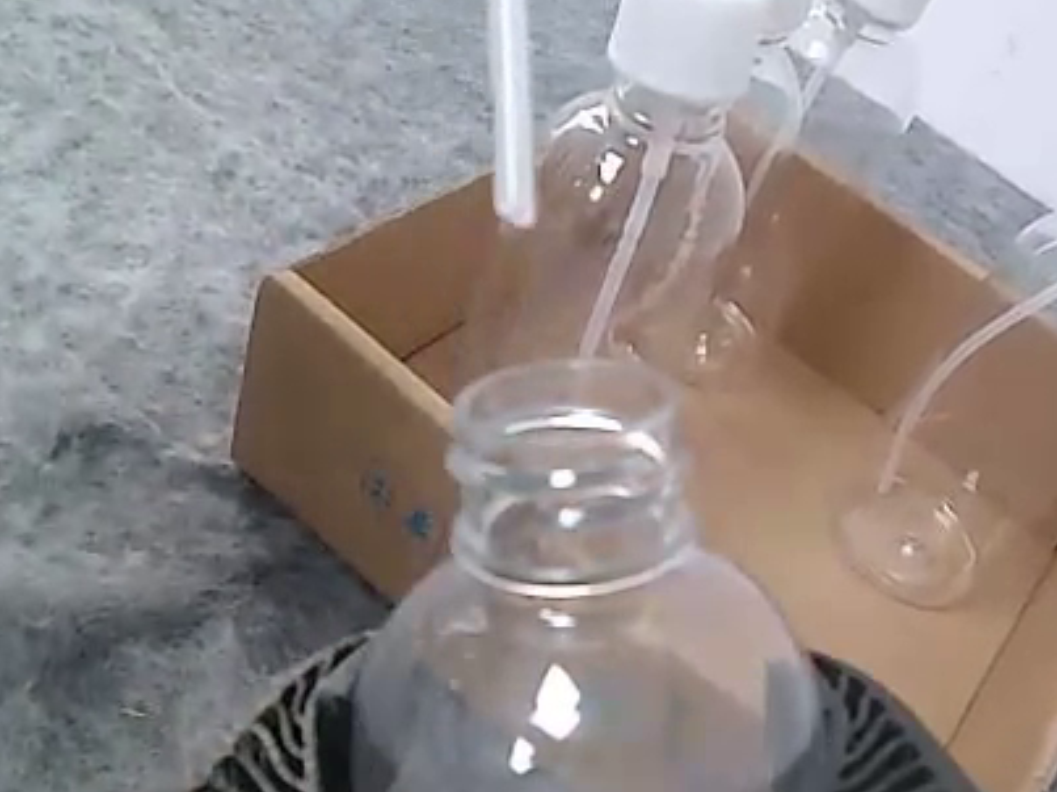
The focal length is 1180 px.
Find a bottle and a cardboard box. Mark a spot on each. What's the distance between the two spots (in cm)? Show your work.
Bottle: at (588, 701), depth ≈ 10.8 cm
Cardboard box: at (344, 413), depth ≈ 21.2 cm
Difference across the image ≈ 5.3 cm
Depth difference = 21.2 - 10.8 = 10.4 cm
Distance = √(difference across the image² + depth difference²) = √(5.3² + 10.4²) = 11.7 cm
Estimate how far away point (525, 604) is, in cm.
11.1
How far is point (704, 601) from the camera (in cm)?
11.5
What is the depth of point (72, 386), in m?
0.248
